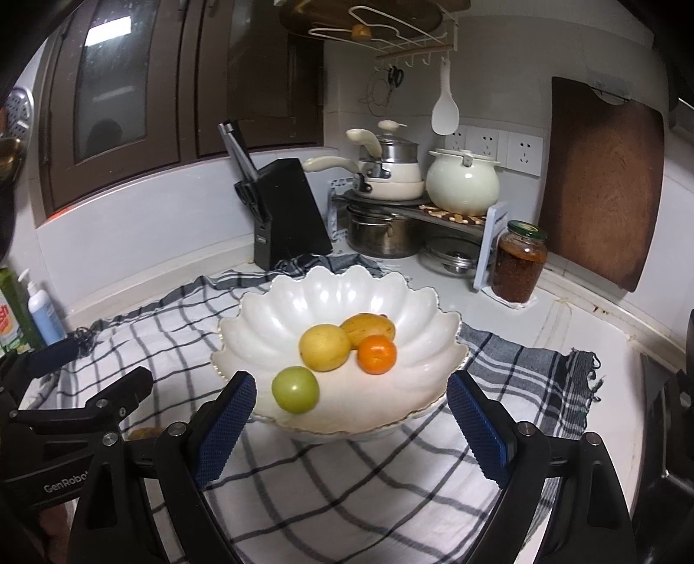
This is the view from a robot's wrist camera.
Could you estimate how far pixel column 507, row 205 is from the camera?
Approx. 18.4 inches.
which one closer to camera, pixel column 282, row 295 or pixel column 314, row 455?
Pixel column 314, row 455.
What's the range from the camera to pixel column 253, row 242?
Approx. 23.5 inches.
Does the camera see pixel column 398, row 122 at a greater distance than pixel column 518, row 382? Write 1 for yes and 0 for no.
1
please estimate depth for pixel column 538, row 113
Approx. 14.1 inches.
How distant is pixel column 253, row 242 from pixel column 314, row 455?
Approx. 19.9 inches.
